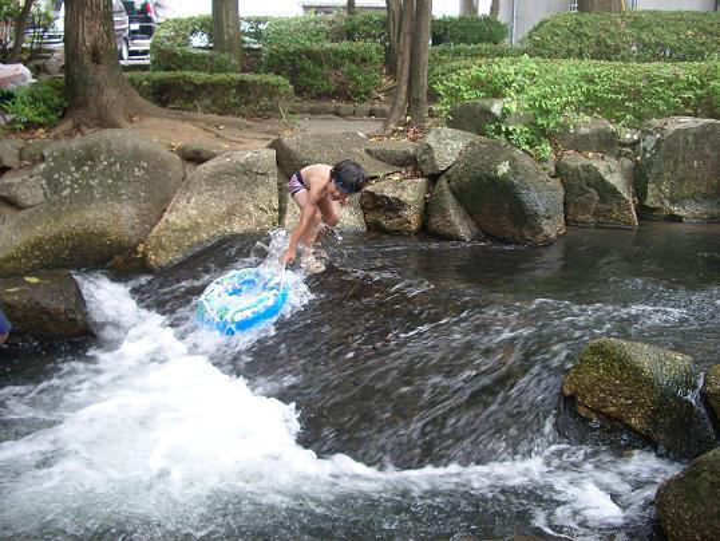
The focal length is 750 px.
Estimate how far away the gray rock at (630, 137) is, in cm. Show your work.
Edges: (618, 137), (640, 137)
Physical span ≈ 27.9 cm
Span in the image = 640 - 618 = 22 px
Distance = focal length × physical span / span in the image = 750 × 27.9 / 22 = 951.1 cm
